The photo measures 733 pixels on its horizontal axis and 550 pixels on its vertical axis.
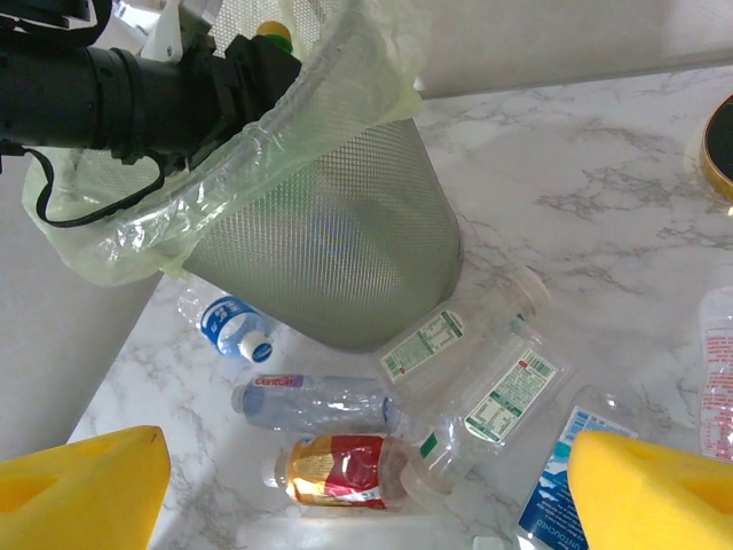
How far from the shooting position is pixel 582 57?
0.518m

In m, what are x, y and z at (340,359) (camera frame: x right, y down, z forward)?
(-0.027, 0.087, 0.487)

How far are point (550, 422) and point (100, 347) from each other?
2.260ft

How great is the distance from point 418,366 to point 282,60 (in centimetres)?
25.1

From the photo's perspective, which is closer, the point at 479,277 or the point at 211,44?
the point at 211,44

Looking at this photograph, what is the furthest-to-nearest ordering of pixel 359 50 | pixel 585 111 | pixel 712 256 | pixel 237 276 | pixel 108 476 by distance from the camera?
1. pixel 585 111
2. pixel 712 256
3. pixel 237 276
4. pixel 359 50
5. pixel 108 476

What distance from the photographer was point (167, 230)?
25.2 cm

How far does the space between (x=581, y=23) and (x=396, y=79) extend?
1.076 ft

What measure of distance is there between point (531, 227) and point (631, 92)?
19.0cm

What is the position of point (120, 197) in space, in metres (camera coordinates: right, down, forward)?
(-0.200, -0.066, 0.364)

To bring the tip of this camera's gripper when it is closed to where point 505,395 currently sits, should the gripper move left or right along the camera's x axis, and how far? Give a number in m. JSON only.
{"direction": "right", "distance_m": 0.099}

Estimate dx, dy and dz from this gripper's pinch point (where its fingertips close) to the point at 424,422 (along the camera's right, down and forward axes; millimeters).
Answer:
(49, 85, 287)

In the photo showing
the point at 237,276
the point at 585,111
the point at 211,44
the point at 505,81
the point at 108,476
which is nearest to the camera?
the point at 108,476

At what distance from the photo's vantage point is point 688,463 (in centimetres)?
7.4

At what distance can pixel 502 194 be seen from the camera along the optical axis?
19.41 inches

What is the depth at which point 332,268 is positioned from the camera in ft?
1.099

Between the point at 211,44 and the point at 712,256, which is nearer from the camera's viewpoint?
the point at 211,44

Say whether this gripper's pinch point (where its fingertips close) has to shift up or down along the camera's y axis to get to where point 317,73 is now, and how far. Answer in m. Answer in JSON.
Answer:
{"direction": "up", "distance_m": 0.143}

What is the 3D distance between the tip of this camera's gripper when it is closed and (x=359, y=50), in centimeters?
22.5

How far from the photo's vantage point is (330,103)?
0.243 meters

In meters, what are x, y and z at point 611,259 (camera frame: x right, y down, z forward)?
(0.220, -0.017, 0.403)

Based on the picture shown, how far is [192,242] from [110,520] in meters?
0.221

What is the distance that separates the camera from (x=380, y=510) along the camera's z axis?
357 millimetres

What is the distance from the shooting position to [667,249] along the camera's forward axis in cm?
38.5

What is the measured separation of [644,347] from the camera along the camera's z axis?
357 mm

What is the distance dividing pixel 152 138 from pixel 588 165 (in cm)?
40.6

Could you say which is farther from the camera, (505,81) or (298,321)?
(505,81)
